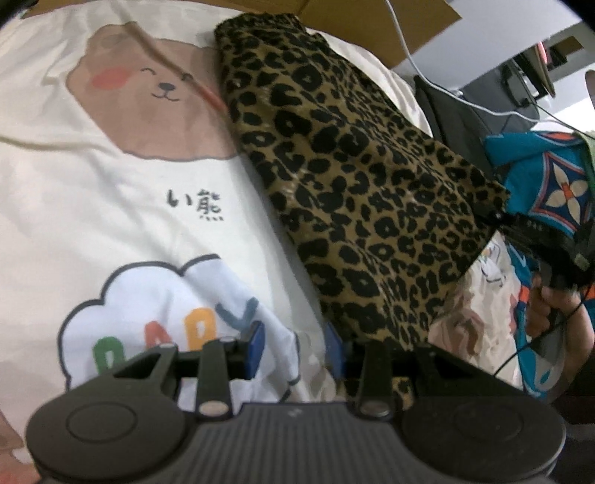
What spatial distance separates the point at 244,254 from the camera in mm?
206

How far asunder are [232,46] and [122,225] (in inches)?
8.87

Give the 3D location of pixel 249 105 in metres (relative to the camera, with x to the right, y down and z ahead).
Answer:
(-0.044, -0.138, 0.225)

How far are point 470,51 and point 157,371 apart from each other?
76.4 centimetres

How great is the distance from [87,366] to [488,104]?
3.190 feet

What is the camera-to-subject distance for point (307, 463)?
40 mm

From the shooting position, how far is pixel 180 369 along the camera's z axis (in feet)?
0.269

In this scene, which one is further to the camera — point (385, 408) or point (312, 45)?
point (312, 45)

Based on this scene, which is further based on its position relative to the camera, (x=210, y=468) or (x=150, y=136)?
(x=150, y=136)

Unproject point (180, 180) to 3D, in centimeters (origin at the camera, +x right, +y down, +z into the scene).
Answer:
(-9.0, -5.7, 19.1)

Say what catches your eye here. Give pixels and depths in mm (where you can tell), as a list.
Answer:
- cream bedsheet (93,194): 149 mm
- leopard-print garment (353,179)

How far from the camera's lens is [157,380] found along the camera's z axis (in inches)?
2.52

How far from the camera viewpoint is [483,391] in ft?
0.173

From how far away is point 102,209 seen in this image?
0.497 feet

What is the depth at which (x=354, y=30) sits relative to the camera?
37.3 cm

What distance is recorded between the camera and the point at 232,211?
210 mm

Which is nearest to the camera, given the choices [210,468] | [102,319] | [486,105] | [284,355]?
[210,468]

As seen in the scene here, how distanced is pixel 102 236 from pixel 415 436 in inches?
7.60
